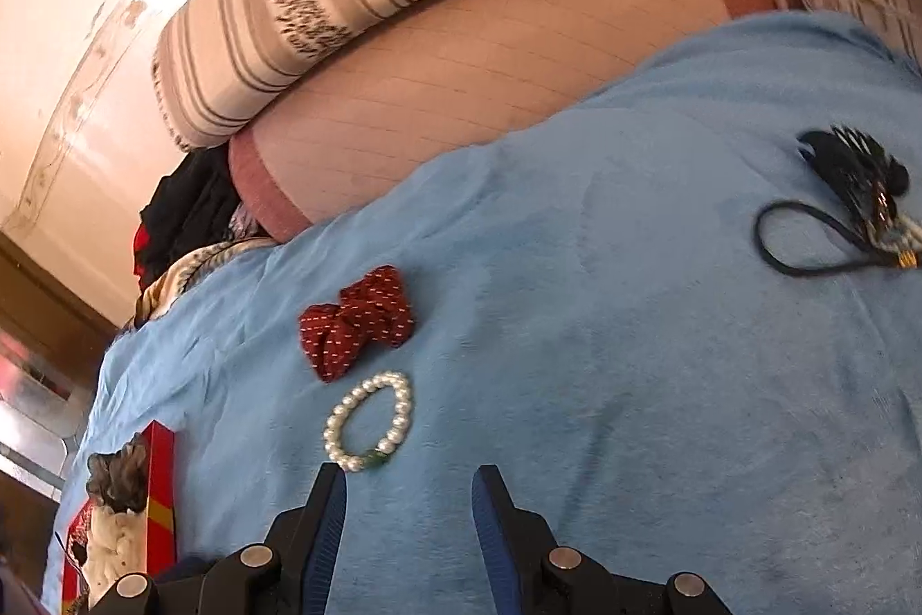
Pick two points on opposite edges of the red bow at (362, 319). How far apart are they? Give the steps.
True size ≈ 8.6 cm
Edges: (304, 352), (406, 296)
Size in the image = sqrt((406 - 304)^2 + (352 - 296)^2) = 116 px
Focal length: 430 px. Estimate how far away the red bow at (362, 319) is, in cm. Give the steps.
Depth = focal length * true size / size in the image = 430 * 8.6 / 116 = 31.9 cm
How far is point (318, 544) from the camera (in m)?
0.087
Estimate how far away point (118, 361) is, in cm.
69.2
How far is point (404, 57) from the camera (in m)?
0.385
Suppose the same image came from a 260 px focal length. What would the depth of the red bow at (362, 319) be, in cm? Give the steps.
Depth = focal length * true size / size in the image = 260 * 8.6 / 116 = 19.3 cm
